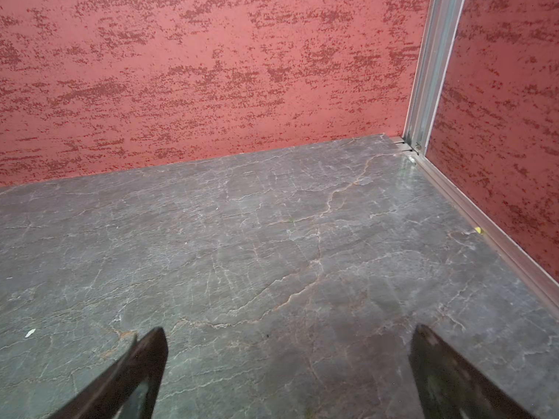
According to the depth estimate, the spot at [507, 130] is 0.29 metres from the camera.
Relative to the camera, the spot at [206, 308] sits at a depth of 0.23 metres.
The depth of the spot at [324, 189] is 0.35 metres.
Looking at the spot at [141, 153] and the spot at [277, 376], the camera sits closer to the spot at [277, 376].
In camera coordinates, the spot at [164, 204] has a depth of 0.36 metres.
